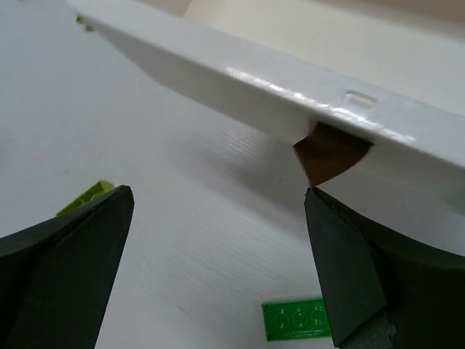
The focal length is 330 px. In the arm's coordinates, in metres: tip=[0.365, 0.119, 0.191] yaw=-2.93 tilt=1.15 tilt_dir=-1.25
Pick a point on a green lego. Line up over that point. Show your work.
Green lego: pixel (295, 319)
Where the gripper would land: (264, 218)
Offset right in the image ≈ 0.028 m
Offset up in the image ≈ -0.089 m
Image right, in the arm's axes = (cos(yaw), sin(yaw)) = (cos(-2.93), sin(-2.93)) = (-0.978, -0.210)
Image up, in the arm's axes = (-sin(yaw), cos(yaw)) = (0.210, -0.978)
Move = offset right × image right + offset up × image up = 0.028 × (-0.978, -0.210) + (-0.089) × (0.210, -0.978) = (-0.046, 0.081) m
Target = tip + move = (0.365, 0.119) + (-0.046, 0.081) = (0.319, 0.200) m
Distance to move = √((-0.046)² + 0.081²) = 0.093 m
Lined up before moving (within 0.02 m)? 0.093 ≥ 0.02, so no
